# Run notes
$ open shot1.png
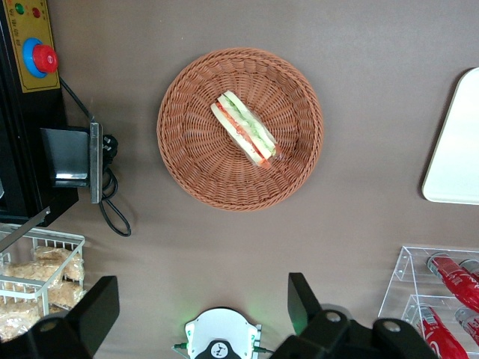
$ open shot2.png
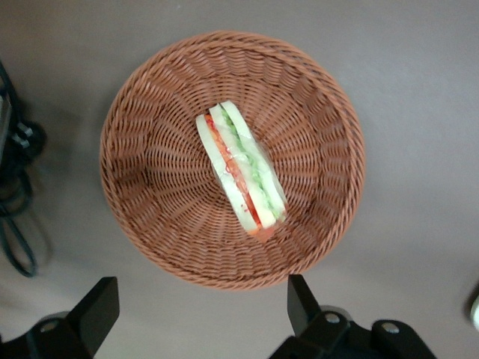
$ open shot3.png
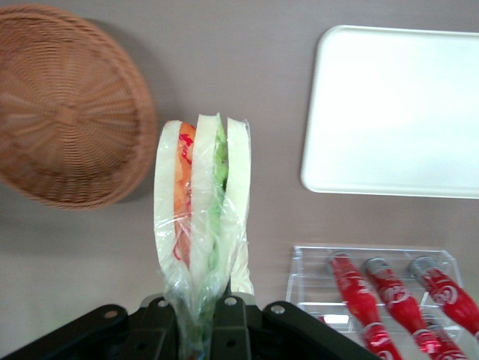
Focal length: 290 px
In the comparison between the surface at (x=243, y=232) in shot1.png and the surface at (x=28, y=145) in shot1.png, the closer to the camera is the surface at (x=28, y=145) in shot1.png.
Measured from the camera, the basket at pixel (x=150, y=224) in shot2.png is 0.367 m away.
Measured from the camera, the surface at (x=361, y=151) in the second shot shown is 0.303 m away.
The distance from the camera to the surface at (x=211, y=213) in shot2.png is 0.377 m.
